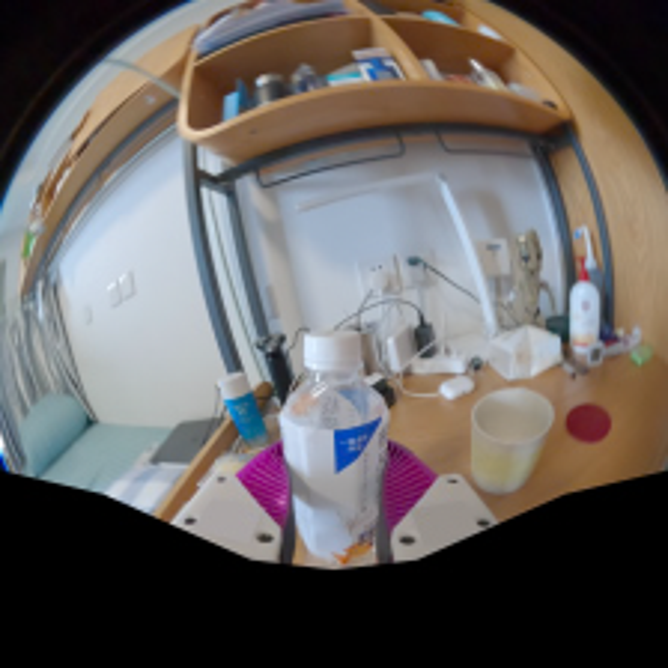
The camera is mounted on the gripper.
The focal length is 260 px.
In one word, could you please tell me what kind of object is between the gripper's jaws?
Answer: Bottle
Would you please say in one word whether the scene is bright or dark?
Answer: Bright
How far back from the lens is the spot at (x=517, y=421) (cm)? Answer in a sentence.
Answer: The spot at (x=517, y=421) sits about 22.4 centimeters away.
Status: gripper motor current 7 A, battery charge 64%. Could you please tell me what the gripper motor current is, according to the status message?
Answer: The gripper motor current is 7 A.
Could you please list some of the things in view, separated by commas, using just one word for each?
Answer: Bottle, cup, desk, shelves, lamp, cables, wall
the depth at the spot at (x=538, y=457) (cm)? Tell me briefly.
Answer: Somewhere near 16.4 centimeters.
